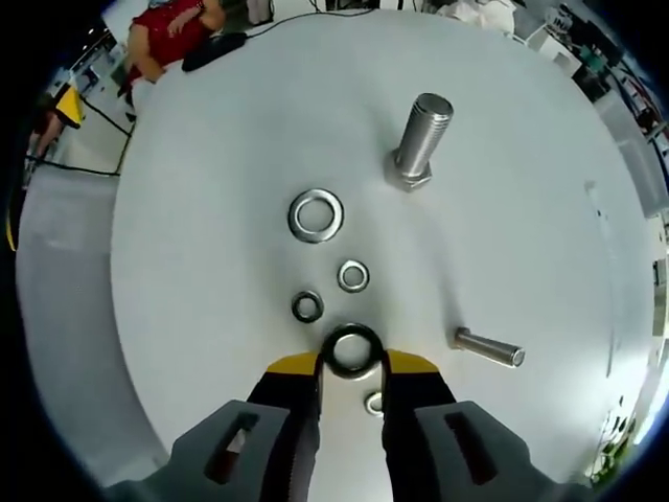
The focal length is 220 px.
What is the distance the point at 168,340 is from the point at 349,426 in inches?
6.07

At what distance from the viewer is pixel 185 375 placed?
0.12m

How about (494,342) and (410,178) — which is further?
(410,178)

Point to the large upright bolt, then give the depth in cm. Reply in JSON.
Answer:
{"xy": [423, 136], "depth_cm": 9.5}

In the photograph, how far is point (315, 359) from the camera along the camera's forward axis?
0.10 m

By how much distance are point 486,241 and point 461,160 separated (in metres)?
0.07

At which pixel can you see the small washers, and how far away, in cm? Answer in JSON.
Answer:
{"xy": [343, 276], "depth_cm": 13.4}

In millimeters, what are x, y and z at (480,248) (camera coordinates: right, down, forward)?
(97, -5, 136)

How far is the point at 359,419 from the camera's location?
4.70 inches

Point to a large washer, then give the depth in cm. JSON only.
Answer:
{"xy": [352, 333], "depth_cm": 12.6}

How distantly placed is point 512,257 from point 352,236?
0.409ft

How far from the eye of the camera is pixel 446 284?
0.13 meters

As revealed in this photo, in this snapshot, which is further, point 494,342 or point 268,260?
point 268,260

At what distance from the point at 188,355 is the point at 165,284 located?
0.194 feet

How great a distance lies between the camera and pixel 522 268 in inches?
5.20

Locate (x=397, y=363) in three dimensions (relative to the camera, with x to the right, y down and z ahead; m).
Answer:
(0.025, 0.048, 0.089)

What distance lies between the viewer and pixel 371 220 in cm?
14.0

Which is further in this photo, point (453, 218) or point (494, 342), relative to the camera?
point (453, 218)

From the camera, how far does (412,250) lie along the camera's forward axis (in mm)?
136

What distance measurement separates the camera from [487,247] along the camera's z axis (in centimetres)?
13.6

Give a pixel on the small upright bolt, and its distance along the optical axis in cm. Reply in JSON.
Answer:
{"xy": [488, 347], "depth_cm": 8.6}

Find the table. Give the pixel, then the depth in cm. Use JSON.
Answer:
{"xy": [209, 126], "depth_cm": 16.1}
